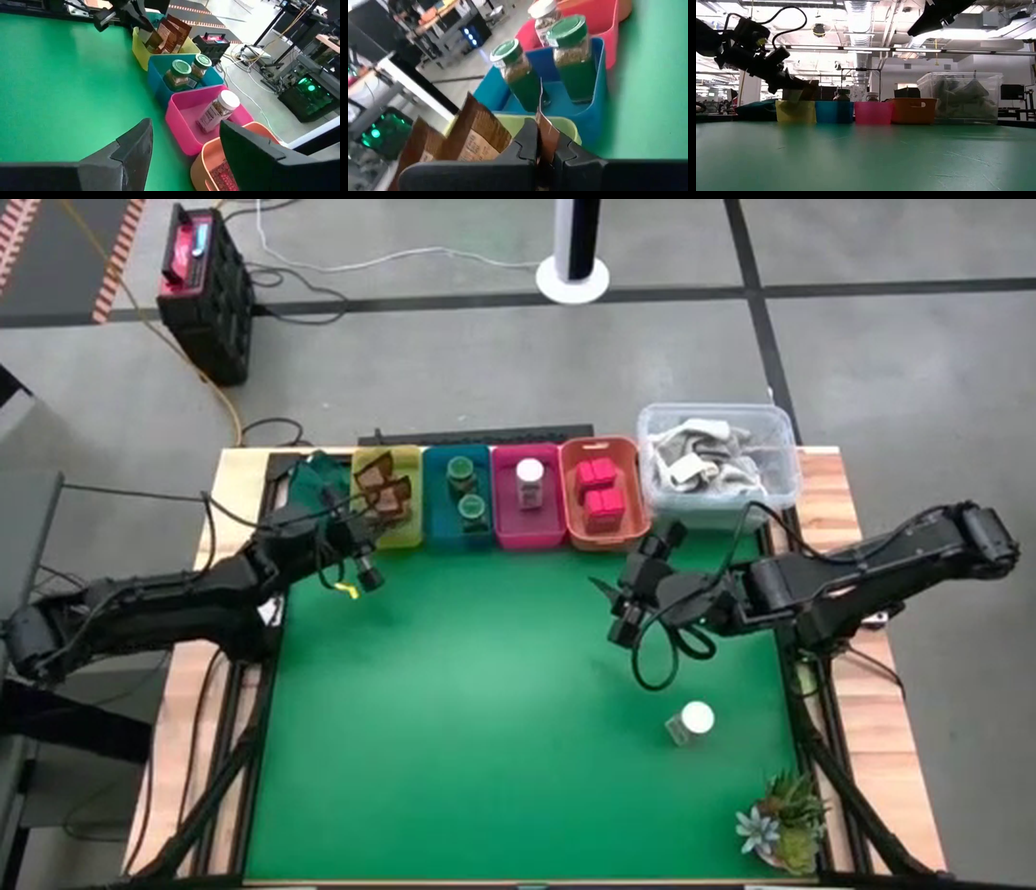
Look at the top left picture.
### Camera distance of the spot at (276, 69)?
299.4 cm

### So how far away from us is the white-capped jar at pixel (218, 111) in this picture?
36.8 cm

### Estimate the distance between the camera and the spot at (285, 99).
245.3 cm

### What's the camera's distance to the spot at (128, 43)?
54.0 cm

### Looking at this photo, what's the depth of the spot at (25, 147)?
26.6 cm

